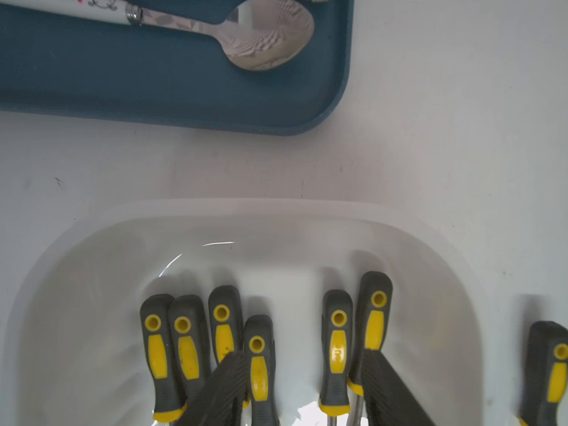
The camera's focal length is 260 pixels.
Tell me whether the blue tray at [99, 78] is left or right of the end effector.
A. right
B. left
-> B
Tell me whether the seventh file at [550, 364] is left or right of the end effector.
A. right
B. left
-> A
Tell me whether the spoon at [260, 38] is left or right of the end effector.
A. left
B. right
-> A
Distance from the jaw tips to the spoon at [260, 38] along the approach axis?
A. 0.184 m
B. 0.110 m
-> B
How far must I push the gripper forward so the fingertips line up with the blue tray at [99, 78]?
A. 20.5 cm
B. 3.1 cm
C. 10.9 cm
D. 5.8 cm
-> C
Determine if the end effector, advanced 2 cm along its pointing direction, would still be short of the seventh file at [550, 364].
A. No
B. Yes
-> B
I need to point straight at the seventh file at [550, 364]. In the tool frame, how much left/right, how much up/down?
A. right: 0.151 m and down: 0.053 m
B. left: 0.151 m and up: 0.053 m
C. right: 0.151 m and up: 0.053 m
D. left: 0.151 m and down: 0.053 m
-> A
